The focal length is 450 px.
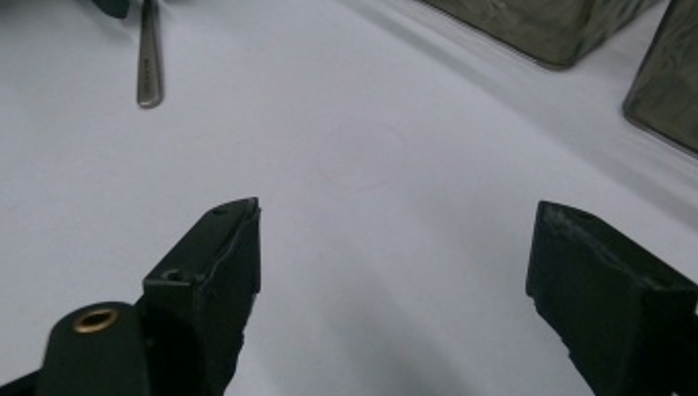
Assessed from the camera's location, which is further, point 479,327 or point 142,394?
point 479,327

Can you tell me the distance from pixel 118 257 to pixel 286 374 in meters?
0.089

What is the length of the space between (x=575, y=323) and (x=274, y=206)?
0.128m

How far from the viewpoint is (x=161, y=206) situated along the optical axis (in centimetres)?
19.5

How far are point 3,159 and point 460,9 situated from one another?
0.251 metres

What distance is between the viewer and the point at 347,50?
0.241 meters

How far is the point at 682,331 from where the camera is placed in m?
0.065

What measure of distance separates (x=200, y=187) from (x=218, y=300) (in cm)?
13.4

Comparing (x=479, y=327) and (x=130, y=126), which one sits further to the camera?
(x=130, y=126)

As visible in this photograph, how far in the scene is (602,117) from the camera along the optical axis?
0.188m

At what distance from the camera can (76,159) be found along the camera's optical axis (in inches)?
8.70

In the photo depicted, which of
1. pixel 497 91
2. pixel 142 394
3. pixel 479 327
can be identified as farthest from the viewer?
pixel 497 91

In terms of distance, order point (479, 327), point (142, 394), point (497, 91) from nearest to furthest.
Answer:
point (142, 394) < point (479, 327) < point (497, 91)

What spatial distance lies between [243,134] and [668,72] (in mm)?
177

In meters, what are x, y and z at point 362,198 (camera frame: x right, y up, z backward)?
(0.005, 0.000, -0.181)

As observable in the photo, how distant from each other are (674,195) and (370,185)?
0.113 meters

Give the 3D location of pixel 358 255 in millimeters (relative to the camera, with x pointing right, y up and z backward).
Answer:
(3, -21, -166)

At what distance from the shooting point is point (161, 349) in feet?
0.222

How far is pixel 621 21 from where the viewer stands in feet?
0.694

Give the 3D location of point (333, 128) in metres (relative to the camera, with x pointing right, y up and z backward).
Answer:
(-0.007, 0.032, -0.207)

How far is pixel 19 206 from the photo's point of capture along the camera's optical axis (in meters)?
0.208

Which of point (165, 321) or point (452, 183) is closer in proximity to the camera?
point (165, 321)

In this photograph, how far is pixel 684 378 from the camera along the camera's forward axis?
0.064m
